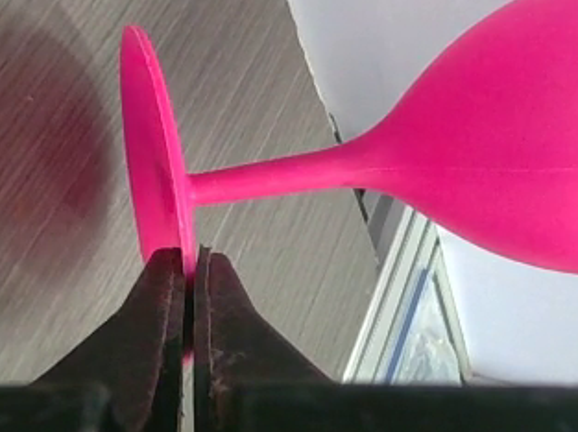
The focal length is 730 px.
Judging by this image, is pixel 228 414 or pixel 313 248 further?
pixel 313 248

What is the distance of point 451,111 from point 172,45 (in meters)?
0.088

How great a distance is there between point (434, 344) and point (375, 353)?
0.378ft

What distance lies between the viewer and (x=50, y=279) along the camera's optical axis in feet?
0.585

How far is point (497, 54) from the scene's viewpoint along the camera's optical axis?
165mm

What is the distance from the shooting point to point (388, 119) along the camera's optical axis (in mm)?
175

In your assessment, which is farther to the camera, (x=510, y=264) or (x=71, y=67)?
(x=510, y=264)

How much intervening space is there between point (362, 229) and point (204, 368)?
0.294 meters

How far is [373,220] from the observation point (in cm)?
43.0

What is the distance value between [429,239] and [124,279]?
1.011 ft

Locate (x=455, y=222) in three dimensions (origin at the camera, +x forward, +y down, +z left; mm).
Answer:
(171, 1, -37)

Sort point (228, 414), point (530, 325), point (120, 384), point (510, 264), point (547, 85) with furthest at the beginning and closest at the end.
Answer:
1. point (530, 325)
2. point (510, 264)
3. point (547, 85)
4. point (120, 384)
5. point (228, 414)

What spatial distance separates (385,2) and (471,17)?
3.9 centimetres

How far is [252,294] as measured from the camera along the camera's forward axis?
28.0 centimetres

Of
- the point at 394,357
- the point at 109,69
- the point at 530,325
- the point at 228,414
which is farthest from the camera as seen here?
the point at 530,325

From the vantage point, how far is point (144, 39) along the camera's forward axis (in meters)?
0.150

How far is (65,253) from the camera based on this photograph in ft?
0.597

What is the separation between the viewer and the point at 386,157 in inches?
6.65

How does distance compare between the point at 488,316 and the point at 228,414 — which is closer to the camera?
the point at 228,414

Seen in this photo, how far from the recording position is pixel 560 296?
495 millimetres

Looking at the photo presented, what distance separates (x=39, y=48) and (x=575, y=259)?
129mm

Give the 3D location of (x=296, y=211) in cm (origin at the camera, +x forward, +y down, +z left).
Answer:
(30.6, -0.2, -0.2)

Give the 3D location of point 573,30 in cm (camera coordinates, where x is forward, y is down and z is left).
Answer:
(16.0, -4.0, -6.0)
